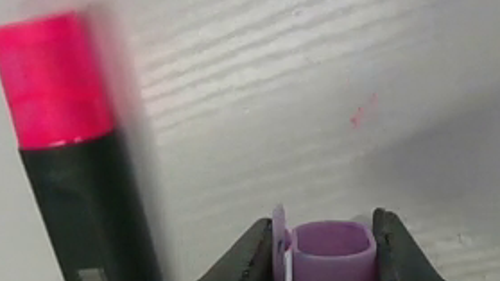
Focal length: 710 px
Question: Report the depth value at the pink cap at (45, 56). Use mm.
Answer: 174 mm.

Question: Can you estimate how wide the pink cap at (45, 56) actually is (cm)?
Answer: 2.4 cm.

